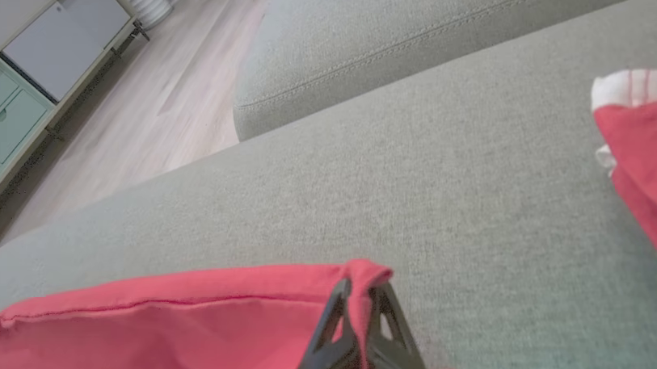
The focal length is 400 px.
**Question:** Depth of pixel (x=442, y=87) from the viewer?
**Answer:** approx. 28.0cm

**Question:** Which is closest to the camera between pixel (x=636, y=184) and pixel (x=224, y=209)?
**Answer:** pixel (x=636, y=184)

**Question:** Determine whether pixel (x=465, y=163) is positioned farther from the camera than pixel (x=541, y=368). Answer yes or no.
**Answer:** yes

**Question:** Estimate the distance between the camera and pixel (x=122, y=145).
**Answer:** approx. 181.2cm

**Question:** Not the pixel distance, the real one: how far is pixel (x=454, y=2) from pixel (x=122, y=145)?
**Answer:** approx. 171.5cm

**Question:** Is the gap between the camera and pixel (x=454, y=2) smaller than 90cm? Answer yes or no.
**Answer:** yes

